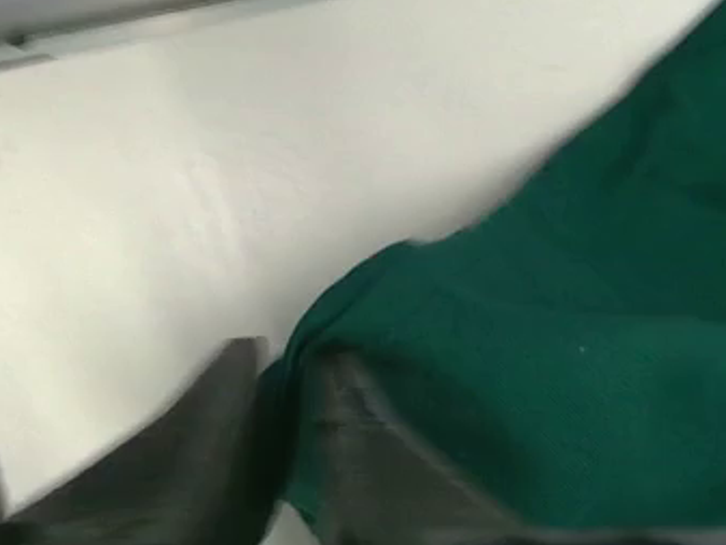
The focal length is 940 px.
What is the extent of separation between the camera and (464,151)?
16.51 inches

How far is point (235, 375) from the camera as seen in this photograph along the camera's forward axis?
12.5 cm

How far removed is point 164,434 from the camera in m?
0.10

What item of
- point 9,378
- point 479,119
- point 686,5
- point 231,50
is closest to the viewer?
point 9,378

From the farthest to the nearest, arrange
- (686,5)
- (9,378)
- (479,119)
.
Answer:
(686,5)
(479,119)
(9,378)

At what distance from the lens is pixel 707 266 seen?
1.463 ft

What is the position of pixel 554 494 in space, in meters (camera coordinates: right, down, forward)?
(0.079, 0.091, 0.390)

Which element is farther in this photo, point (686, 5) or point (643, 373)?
point (686, 5)

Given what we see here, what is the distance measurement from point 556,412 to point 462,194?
0.336 feet

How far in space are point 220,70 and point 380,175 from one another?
3.22 inches

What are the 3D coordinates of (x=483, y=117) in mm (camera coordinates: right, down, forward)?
(54, -70, 424)

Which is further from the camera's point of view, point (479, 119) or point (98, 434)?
point (479, 119)

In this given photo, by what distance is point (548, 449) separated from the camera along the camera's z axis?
38.9 cm

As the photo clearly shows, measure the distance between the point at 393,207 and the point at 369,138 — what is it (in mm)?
32

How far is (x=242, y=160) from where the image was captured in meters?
0.39

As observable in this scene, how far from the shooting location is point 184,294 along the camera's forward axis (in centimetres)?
37.8

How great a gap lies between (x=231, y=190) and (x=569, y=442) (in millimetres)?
175

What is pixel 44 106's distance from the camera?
367mm

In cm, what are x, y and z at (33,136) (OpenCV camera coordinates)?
(-13.2, -5.4, 36.5)

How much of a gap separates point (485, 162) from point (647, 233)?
0.09 meters

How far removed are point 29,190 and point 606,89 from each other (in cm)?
26.5

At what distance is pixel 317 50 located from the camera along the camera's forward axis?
40.3 centimetres

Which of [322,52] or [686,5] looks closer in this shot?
[322,52]
